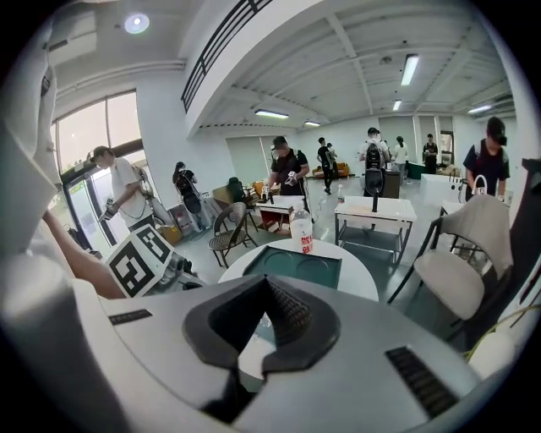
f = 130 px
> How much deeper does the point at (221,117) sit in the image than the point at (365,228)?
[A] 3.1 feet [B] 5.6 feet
B
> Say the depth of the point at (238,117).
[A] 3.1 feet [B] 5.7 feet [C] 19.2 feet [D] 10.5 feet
D
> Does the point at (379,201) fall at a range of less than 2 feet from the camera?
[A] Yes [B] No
B
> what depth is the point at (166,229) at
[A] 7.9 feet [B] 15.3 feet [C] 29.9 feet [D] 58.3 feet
A
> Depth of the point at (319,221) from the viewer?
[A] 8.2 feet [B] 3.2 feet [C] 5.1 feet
A
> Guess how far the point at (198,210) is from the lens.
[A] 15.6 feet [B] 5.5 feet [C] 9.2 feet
C
